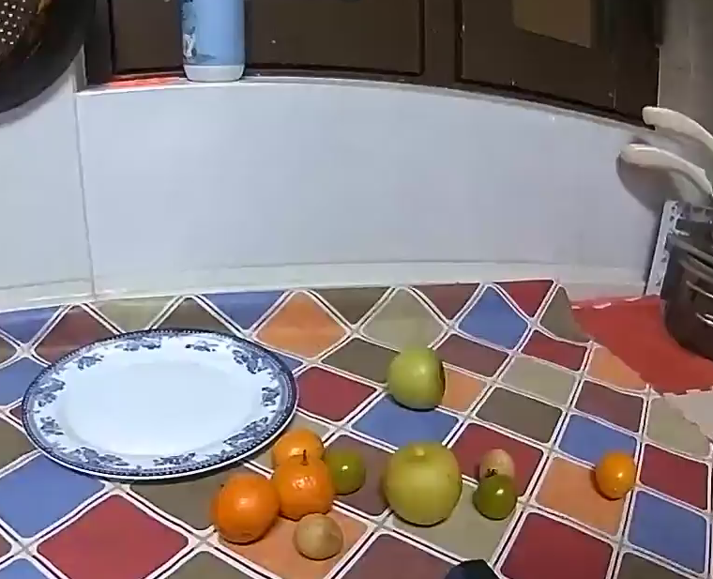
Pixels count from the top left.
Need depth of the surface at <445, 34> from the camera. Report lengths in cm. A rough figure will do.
It's 63 cm away.
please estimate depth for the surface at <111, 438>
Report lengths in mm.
About 380 mm from the camera.
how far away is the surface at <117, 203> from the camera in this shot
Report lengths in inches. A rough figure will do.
Looks like 20 in.
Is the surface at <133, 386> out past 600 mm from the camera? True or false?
false
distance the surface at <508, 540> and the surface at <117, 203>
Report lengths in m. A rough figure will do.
Looks like 0.44 m.
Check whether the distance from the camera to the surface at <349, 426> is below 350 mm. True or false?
false
